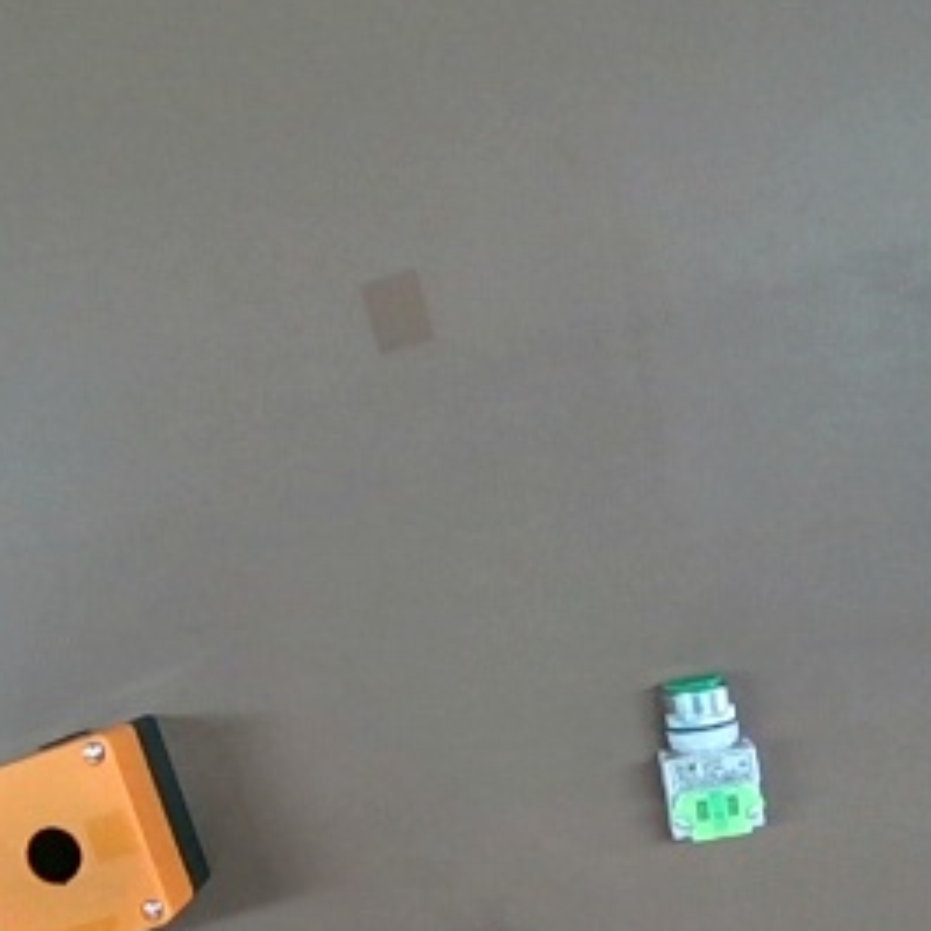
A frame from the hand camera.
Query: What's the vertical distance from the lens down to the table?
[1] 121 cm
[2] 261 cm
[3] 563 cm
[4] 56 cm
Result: 4
